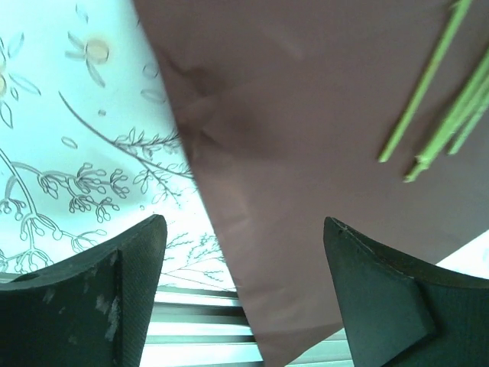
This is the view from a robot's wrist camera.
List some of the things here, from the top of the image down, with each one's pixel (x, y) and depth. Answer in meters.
1. green plant stem: [429, 78], 0.215 m
2. green plant stem: [474, 89], 0.239 m
3. brown paper sheet: [285, 111], 0.176 m
4. green plant stem: [472, 122], 0.253 m

